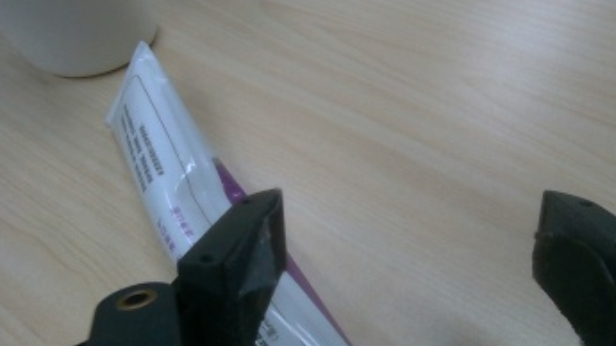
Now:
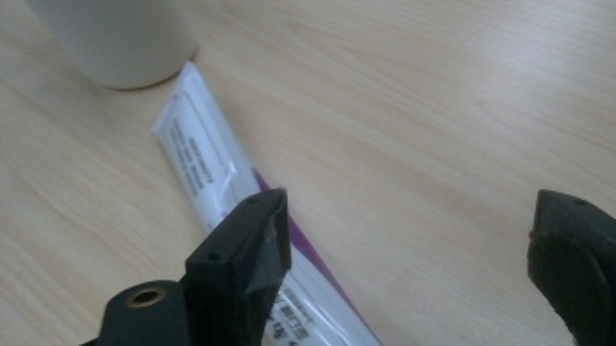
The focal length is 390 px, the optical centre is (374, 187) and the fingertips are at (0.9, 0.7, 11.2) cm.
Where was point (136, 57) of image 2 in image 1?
[86, 40]
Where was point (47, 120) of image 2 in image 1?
out of view
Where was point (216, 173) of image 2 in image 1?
[169, 164]
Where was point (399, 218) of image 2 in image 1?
[381, 209]
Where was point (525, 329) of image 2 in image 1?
[526, 330]
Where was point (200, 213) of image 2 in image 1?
[150, 209]
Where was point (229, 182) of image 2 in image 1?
[186, 175]
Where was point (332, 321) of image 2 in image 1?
[302, 331]
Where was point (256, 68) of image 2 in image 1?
[222, 50]
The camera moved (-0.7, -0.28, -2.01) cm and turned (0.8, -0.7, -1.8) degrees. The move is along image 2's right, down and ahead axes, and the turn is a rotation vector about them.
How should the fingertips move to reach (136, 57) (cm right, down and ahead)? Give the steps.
Same point in image 1: (86, 40)
Lens distortion: small
With the camera's turn undone = (86, 40) rotated by (-0.8, 0.7, 1.8) degrees = (99, 39)
Shift in x = 99 − 136 = -37 px
Pixels from centre = 99 − 374 = -275 px
Depth = (focal length × move right − pixels from centre × move ahead) ÷ shift = (390 × (-0.7) − (-275) × (-2.01)) ÷ (-37) = (-273 − 552.75) ÷ (-37) = -825.75 ÷ (-37) = 22.3 cm
Right of the camera ≈ -13.8 cm
Down from the camera ≈ -7.5 cm
From the fingertips = (right, down, depth) − fingertips = (-13.8, -7.5, 22.3) − (0.9, 0.7, 11.2) = (-14.7, -8.2, 11.1) cm
Would closing now pinch that exact spot? no
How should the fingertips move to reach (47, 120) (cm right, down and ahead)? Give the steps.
Same point in image 1: out of view, so can't triangulate
Depth by eye ≈ 22.5 cm
Right of the camera ≈ -19.1 cm
Down from the camera ≈ -3.9 cm
From the fingertips = (right, down, depth) − fingertips = (-19.1, -3.9, 22.5) − (0.9, 0.7, 11.2) = (-20.0, -4.6, 11.3) cm
Would closing now pinch that exact spot? no
